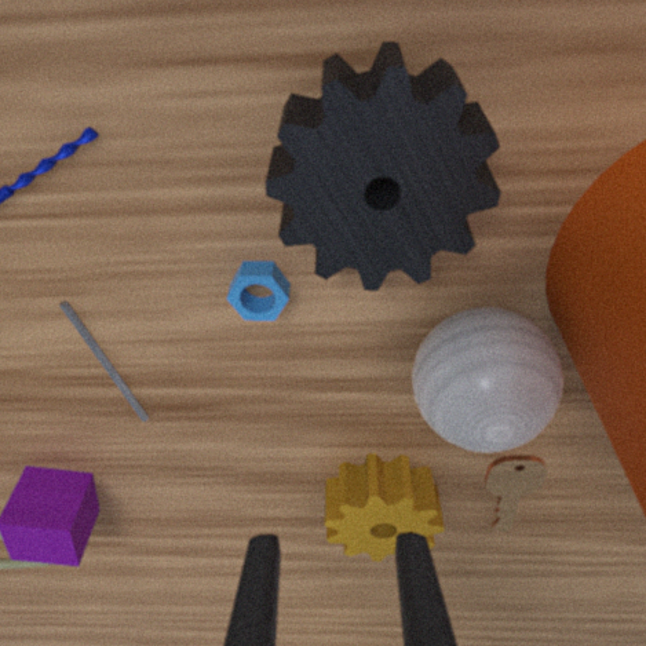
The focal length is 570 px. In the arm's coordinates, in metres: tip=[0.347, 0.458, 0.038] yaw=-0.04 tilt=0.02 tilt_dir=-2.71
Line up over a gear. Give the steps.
Gear: at (376, 145)
Spot straight below the gripper: (338, 319)
Gap right in the image: about 0.008 m
Gap up in the image: about 0.064 m
Image right, in the arm's axes = (cos(yaw), sin(yaw)) = (cos(-0.04), sin(-0.04)) = (0.999, -0.040)
Image up, in the arm's axes = (-sin(yaw), cos(yaw)) = (0.040, 0.999)
Move = gap right * image right + gap up * image up = 0.008 * (0.999, -0.040) + 0.064 * (0.040, 0.999) = (0.011, 0.064) m
Goal = tip + move = (0.347, 0.458) + (0.011, 0.064) = (0.358, 0.522) m
Distance to move = sqrt(0.011^2 + 0.064^2) = 0.065 m
Lined up to begin with (within 0.02 m)? 0.065 >= 0.02, so no
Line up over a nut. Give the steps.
Nut: at (256, 303)
Spot straight below the gripper: (338, 319)
Gap right in the image: about -0.025 m
Gap up in the image: about 0.009 m
Image right, in the arm's axes = (cos(yaw), sin(yaw)) = (cos(-0.04), sin(-0.04)) = (0.999, -0.040)
Image up, in the arm's axes = (-sin(yaw), cos(yaw)) = (0.040, 0.999)
Move = gap right * image right + gap up * image up = -0.025 * (0.999, -0.040) + 0.009 * (0.040, 0.999) = (-0.025, 0.010) m
Goal = tip + move = (0.347, 0.458) + (-0.025, 0.010) = (0.322, 0.468) m
Distance to move = sqrt((-0.025)^2 + 0.010^2) = 0.027 m
Lined up to begin with (within 0.02 m)? 0.027 >= 0.02, so no
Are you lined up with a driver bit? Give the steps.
Driver bit: at (102, 358)
Spot straight below the gripper: (338, 319)
Gap right in the image: about -0.080 m
Gap up in the image: about -0.014 m
Image right, in the arm's axes = (cos(yaw), sin(yaw)) = (cos(-0.04), sin(-0.04)) = (0.999, -0.040)
Image up, in the arm's axes = (-sin(yaw), cos(yaw)) = (0.040, 0.999)
Move = gap right * image right + gap up * image up = -0.080 * (0.999, -0.040) + (-0.014) * (0.040, 0.999) = (-0.080, -0.011) m
Goal = tip + move = (0.347, 0.458) + (-0.080, -0.011) = (0.267, 0.447) m
Distance to move = sqrt((-0.080)^2 + (-0.011)^2) = 0.081 m
Lined up (within 0.02 m)? 0.081 >= 0.02, so no
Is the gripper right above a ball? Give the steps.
Ball: at (488, 379)
Spot straight below the gripper: (338, 319)
Gap right in the image: about 0.039 m
Gap up in the image: about 0.009 m (measured parallel to the ground, though from here the point appears below the landing spot)
Image right, in the arm's axes = (cos(yaw), sin(yaw)) = (cos(-0.04), sin(-0.04)) = (0.999, -0.040)
Image up, in the arm's axes = (-sin(yaw), cos(yaw)) = (0.040, 0.999)
Move = gap right * image right + gap up * image up = 0.039 * (0.999, -0.040) + 0.009 * (0.040, 0.999) = (0.039, 0.007) m
Goal = tip + move = (0.347, 0.458) + (0.039, 0.007) = (0.386, 0.465) m
Distance to move = sqrt(0.039^2 + 0.007^2) = 0.040 m
Lined up (within 0.02 m)? 0.040 >= 0.02, so no
